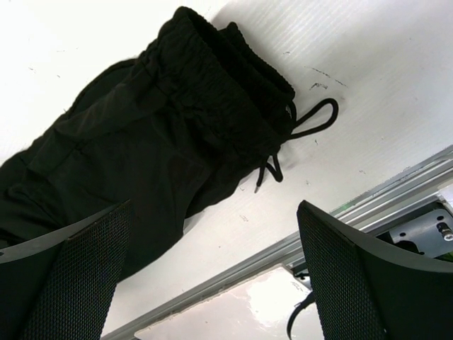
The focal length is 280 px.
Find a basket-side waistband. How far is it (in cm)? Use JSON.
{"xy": [220, 78], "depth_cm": 19.7}
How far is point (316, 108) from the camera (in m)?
0.251
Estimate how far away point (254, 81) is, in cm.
21.3
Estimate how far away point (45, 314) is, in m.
0.078
